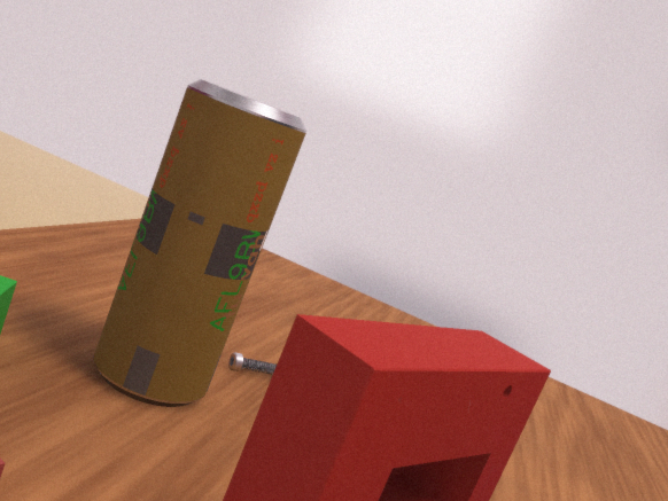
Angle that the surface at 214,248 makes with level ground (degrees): 90
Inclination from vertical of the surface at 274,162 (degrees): 0
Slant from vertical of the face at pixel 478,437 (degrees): 0
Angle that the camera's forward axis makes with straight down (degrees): 80
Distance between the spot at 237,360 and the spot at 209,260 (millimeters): 96
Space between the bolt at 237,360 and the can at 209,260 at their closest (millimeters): 29
